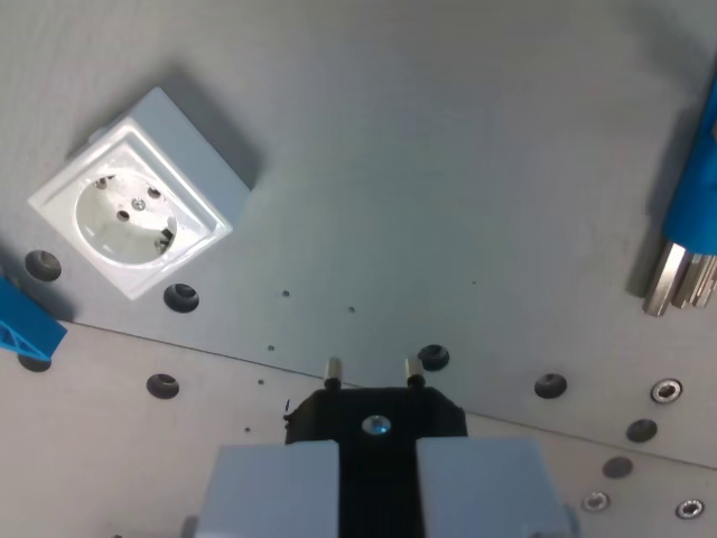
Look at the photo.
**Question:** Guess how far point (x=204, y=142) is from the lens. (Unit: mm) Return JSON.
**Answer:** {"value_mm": 314}

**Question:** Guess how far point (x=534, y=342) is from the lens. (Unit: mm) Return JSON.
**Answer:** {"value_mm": 373}

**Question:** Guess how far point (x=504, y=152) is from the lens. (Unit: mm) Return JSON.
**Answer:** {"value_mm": 324}

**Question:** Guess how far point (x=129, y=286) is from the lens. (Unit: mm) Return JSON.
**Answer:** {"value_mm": 300}

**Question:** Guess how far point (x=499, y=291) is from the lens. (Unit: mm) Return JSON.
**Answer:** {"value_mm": 358}

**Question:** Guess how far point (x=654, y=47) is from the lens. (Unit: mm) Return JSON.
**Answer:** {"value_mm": 304}

